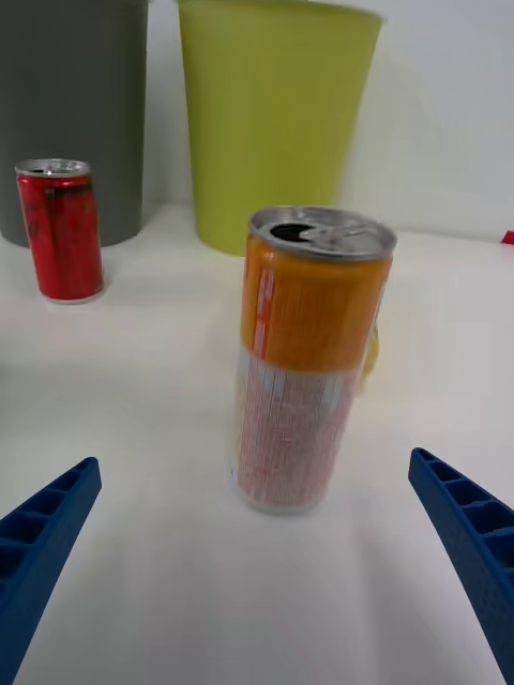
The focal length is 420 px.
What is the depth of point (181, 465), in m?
0.223
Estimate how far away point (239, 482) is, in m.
0.202
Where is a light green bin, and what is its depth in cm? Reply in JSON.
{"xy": [274, 112], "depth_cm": 37.8}
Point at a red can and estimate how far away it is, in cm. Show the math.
Position in the image: (59, 230)
Opposite edges: (50, 159), (75, 300)
Size in the image = √((75 - 50)² + (300 - 159)²) = 143 px
Actual size ≈ 11.1 cm
Depth = focal length × actual size / size in the image = 420 × 11.1 / 143 = 32.6 cm
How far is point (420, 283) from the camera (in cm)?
45.2
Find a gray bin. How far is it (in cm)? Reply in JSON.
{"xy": [71, 107], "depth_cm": 36.5}
